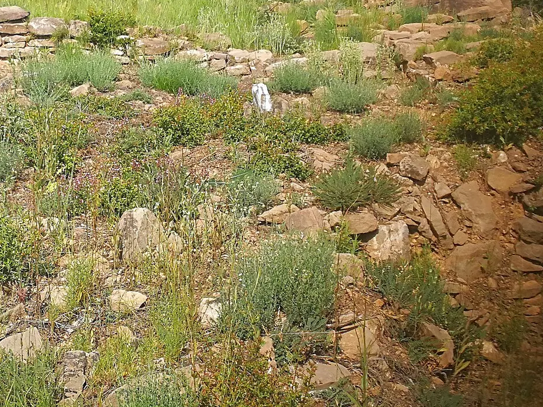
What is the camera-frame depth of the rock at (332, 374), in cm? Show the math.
Edge pixels: (311, 376), (349, 376)
Actual span across the line of sight ~ 20.0 cm
Span in pixels = 349 - 311 = 38 px
Focal length ~ 680 px
Distance from the camera = focal length * actual span / span in pixels = 680 * 20.0 / 38 = 357.9 cm
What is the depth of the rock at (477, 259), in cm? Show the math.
Edge pixels: (445, 260), (502, 260)
Actual span across the line of sight ~ 36.3 cm
Span in pixels = 502 - 445 = 57 px
Distance from the camera = focal length * actual span / span in pixels = 680 * 36.3 / 57 = 433.1 cm
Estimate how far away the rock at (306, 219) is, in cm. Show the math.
Edge pixels: (284, 227), (325, 216)
Actual span across the line of sight ~ 29.6 cm
Span in pixels = sqrt((325 - 284)**2 + (227 - 216)**2) = 42 px
Distance from the camera = focal length * actual span / span in pixels = 680 * 29.6 / 42 = 479.2 cm
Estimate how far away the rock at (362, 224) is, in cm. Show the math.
Edge pixels: (341, 223), (379, 223)
Actual span across the line of sight ~ 25.9 cm
Span in pixels = 379 - 341 = 38 px
Distance from the camera = focal length * actual span / span in pixels = 680 * 25.9 / 38 = 463.5 cm
